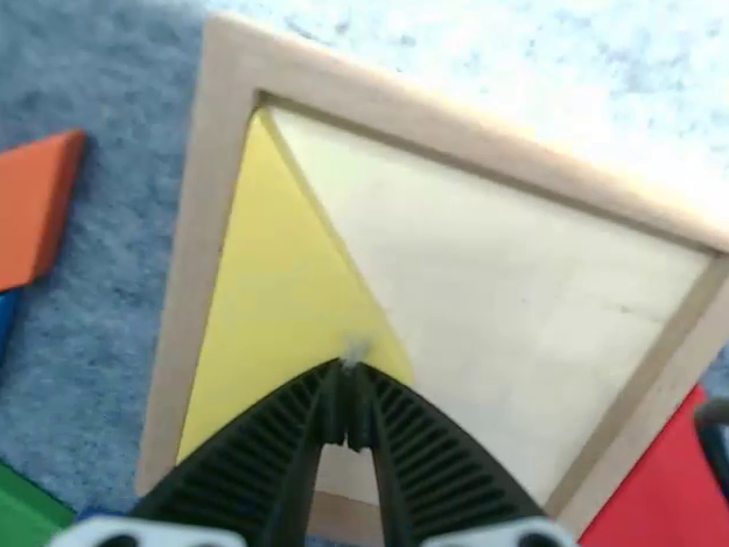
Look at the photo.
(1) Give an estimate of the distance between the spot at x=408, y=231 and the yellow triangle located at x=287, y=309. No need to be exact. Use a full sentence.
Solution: The straight-line distance between the spot at x=408, y=231 and the yellow triangle located at x=287, y=309 is 3 centimetres.
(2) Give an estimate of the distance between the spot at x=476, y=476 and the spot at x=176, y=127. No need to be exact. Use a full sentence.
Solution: The straight-line distance between the spot at x=476, y=476 and the spot at x=176, y=127 is 8 centimetres.
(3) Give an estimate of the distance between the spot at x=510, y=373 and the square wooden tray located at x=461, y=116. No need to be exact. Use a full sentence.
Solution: The straight-line distance between the spot at x=510, y=373 and the square wooden tray located at x=461, y=116 is 6 centimetres.
